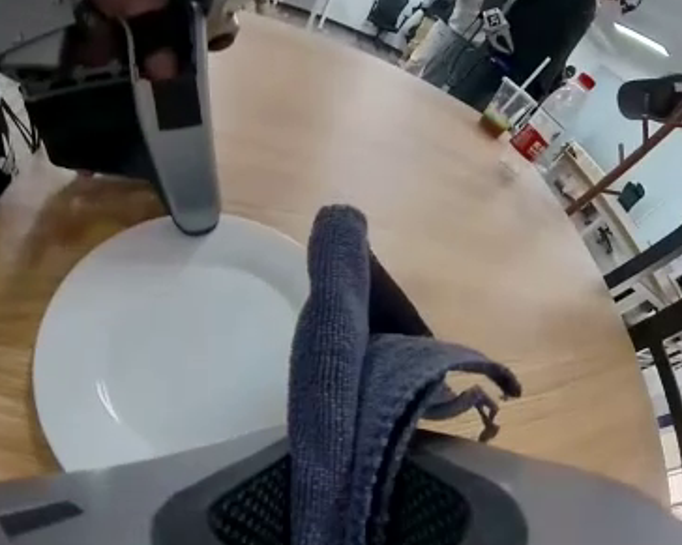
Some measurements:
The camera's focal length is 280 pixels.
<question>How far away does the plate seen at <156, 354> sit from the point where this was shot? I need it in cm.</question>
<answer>Roughly 11.1 centimeters</answer>
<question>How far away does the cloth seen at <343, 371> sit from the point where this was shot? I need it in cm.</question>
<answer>Roughly 7.9 centimeters</answer>
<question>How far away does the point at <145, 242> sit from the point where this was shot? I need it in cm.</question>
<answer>Roughly 12.7 centimeters</answer>
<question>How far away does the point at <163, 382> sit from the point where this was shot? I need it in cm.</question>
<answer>Roughly 10.6 centimeters</answer>
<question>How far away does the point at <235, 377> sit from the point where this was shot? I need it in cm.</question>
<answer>Roughly 12.0 centimeters</answer>
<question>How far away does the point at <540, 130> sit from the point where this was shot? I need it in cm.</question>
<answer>Roughly 41.7 centimeters</answer>
